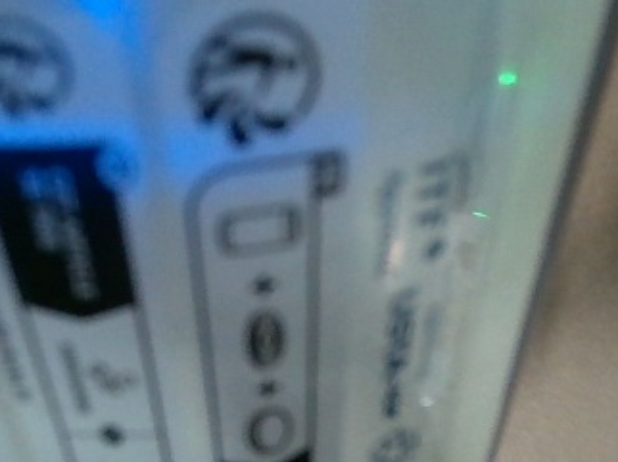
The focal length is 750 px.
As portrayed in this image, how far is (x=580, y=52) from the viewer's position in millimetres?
64

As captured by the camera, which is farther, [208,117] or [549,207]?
[549,207]

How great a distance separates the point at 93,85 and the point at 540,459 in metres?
0.149

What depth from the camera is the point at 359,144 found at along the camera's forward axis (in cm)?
4.7

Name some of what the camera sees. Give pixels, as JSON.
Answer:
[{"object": "clear plastic tube", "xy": [248, 313]}]

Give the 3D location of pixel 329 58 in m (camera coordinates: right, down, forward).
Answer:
(0.001, -0.010, 0.044)

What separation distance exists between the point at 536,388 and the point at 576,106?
9.4cm

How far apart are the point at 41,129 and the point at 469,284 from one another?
35 millimetres

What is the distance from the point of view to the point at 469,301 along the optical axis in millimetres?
62

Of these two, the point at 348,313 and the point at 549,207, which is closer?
the point at 348,313

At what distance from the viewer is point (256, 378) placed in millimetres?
49

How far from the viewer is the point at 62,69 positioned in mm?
41

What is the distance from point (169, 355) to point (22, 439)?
1.7 centimetres

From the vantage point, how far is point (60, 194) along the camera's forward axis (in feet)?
0.142

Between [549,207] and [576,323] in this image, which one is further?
[576,323]

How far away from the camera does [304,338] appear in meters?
0.049

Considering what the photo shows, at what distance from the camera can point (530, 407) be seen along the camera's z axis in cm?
15.3

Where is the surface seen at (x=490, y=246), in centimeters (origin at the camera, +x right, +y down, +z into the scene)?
(1.5, 0.1, 6.1)
